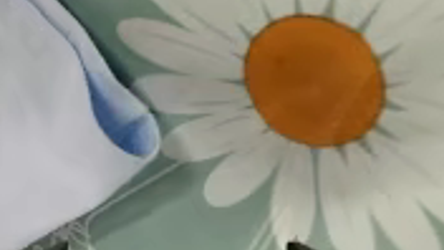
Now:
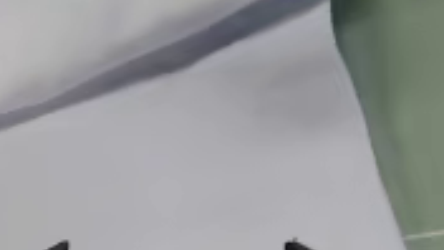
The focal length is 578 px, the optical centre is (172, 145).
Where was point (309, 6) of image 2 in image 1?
moved
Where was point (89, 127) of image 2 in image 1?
out of view
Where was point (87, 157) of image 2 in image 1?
out of view
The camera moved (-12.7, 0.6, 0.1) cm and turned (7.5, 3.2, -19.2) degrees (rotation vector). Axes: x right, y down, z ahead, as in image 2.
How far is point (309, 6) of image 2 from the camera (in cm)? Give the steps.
Match in image 1: it moved, so can't triangulate
Depth by eye ≈ 22.0 cm
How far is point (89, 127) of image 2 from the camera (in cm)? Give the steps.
Match in image 1: out of view, so can't triangulate
Depth by eye ≈ 29.8 cm
